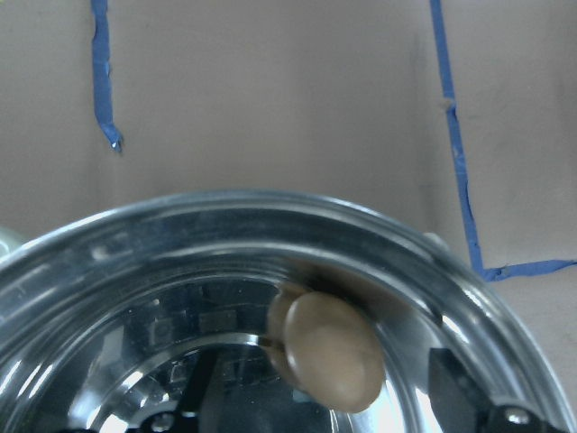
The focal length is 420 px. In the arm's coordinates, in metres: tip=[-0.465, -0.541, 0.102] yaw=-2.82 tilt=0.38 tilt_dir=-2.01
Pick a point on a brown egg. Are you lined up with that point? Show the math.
Brown egg: at (331, 343)
Going straight down, the gripper lands at: (305, 357)
Error right in the picture ≈ 0.010 m
Error up in the picture ≈ 0.006 m
Picture right, in the arm's axes = (cos(yaw), sin(yaw)) = (cos(-2.82), sin(-2.82)) = (-0.949, -0.316)
Picture up, in the arm's axes = (-sin(yaw), cos(yaw)) = (0.316, -0.949)
Move = error right × picture right + error up × picture up = 0.010 × (-0.949, -0.316) + 0.006 × (0.316, -0.949) = (-0.008, -0.009) m
Goal = tip + move = (-0.465, -0.541) + (-0.008, -0.009) = (-0.473, -0.550) m
Distance to move = √((-0.008)² + (-0.009)²) = 0.012 m
Lined up (within 0.02 m)? 0.012 < 0.02, so yes
